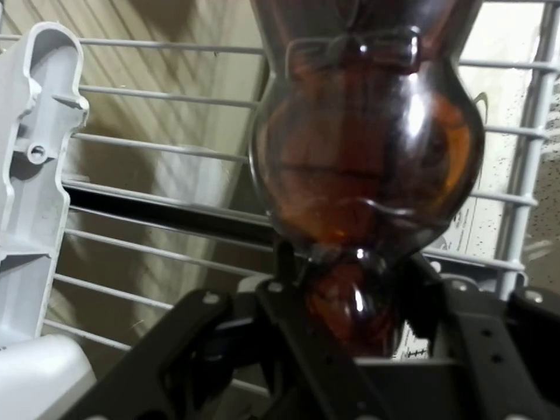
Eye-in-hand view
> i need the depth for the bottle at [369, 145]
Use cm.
about 13.1 cm
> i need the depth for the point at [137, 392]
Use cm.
about 8.5 cm
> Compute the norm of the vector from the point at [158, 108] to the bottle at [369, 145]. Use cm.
about 38.5 cm
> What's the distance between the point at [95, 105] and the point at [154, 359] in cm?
about 34.9 cm
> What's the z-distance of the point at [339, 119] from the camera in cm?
about 13.3 cm
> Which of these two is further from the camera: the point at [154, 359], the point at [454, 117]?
the point at [454, 117]
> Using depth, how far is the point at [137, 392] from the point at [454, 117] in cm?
about 11.6 cm
